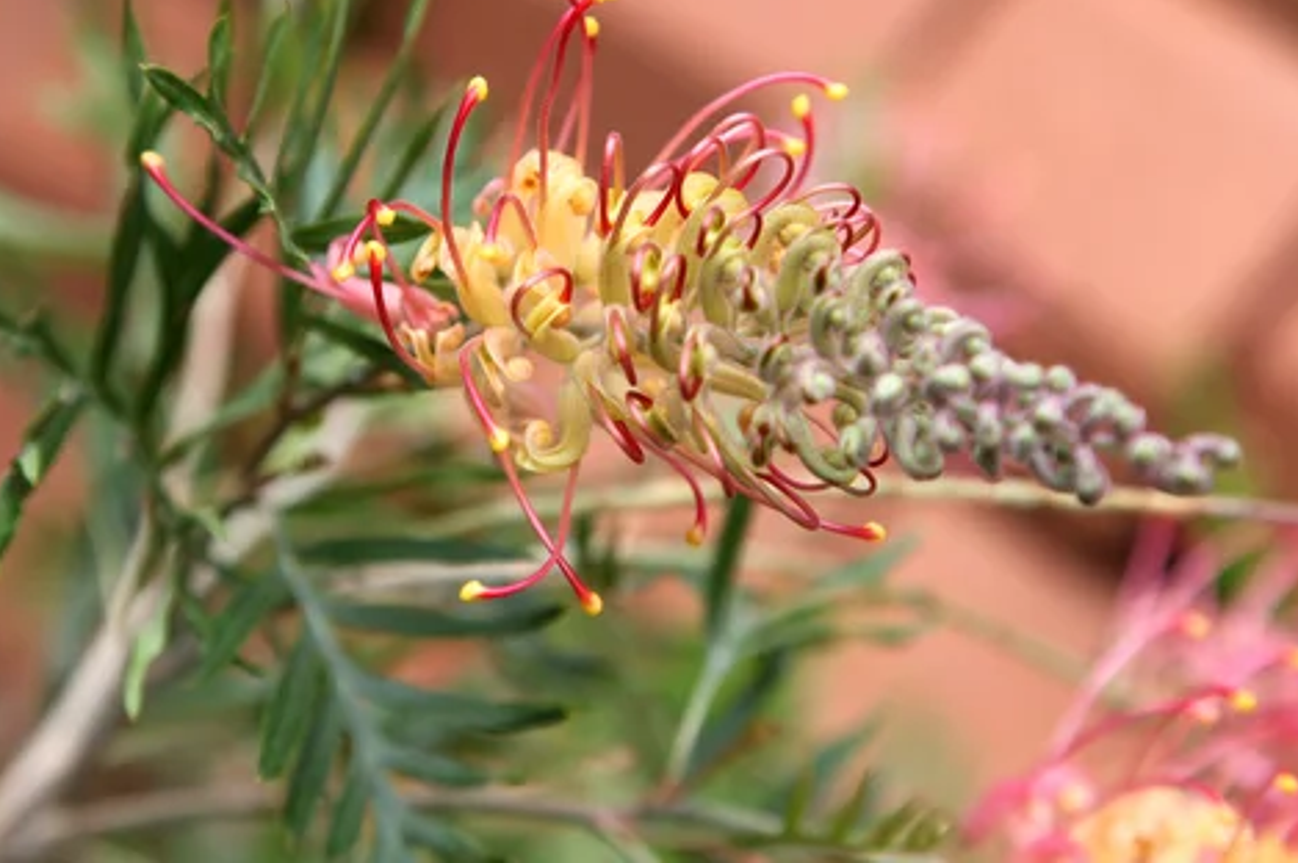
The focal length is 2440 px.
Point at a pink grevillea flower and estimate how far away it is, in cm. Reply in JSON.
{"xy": [701, 319], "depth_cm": 27.6}
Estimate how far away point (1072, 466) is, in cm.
25.7
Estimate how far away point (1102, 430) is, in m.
0.257
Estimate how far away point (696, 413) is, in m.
0.272
